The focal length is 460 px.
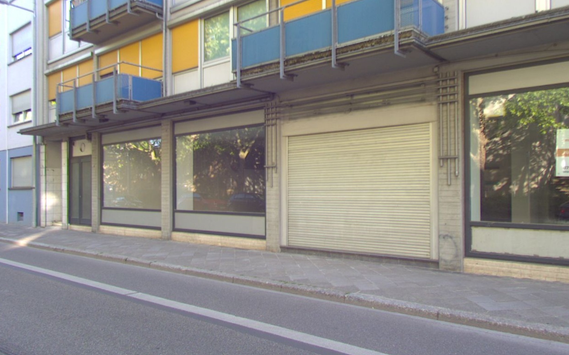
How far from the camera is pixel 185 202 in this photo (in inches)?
522

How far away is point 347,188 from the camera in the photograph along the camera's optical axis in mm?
9441

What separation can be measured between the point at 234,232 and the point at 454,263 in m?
5.39

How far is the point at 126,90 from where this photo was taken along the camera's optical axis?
12.1m

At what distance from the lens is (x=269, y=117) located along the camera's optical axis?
1068cm

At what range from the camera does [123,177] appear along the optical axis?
1616 centimetres

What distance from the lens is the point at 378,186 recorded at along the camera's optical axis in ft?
29.7

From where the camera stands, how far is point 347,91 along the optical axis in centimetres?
945

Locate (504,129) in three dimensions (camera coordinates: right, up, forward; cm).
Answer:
(574, 122, 1245)

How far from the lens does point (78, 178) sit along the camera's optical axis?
1641 cm

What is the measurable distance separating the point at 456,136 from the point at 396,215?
1782mm

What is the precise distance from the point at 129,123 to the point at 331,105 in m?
7.22

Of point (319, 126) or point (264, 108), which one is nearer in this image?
point (319, 126)

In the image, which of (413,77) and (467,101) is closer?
(467,101)

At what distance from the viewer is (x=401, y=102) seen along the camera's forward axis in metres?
8.77

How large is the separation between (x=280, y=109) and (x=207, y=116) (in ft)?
8.33

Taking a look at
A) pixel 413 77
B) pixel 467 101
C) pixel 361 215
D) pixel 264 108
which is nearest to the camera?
pixel 467 101

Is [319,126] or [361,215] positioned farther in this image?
[319,126]

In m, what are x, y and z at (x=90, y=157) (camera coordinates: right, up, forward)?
(-6.88, 0.70, 15.89)

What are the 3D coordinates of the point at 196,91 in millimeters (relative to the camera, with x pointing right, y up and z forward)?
(-2102, 1997, 10828)

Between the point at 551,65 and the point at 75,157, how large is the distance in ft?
49.6

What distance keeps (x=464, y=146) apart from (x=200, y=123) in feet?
22.7

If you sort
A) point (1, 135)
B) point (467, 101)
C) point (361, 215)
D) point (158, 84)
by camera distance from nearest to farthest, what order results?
point (467, 101)
point (361, 215)
point (158, 84)
point (1, 135)
